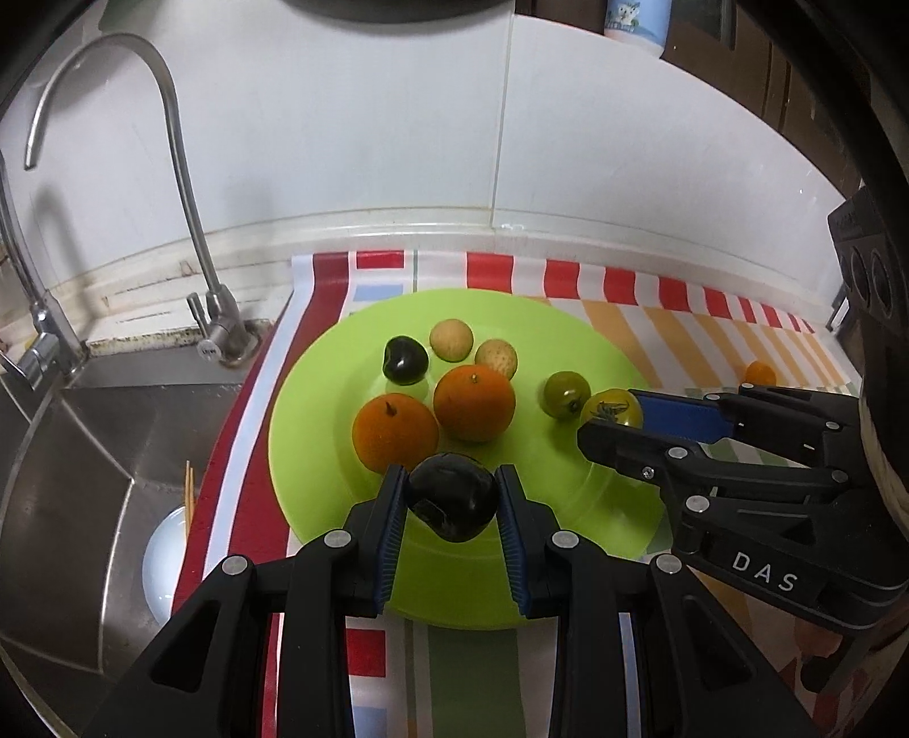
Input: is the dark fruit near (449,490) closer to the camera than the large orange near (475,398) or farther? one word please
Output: closer
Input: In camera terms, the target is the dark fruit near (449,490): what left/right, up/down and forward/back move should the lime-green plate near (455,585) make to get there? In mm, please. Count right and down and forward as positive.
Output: -2, -48, -21
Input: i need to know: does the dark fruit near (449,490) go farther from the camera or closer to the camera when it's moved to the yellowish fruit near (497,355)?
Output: farther
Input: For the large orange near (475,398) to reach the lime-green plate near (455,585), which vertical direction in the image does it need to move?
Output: down
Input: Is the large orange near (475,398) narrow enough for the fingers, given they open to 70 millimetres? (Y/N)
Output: Y
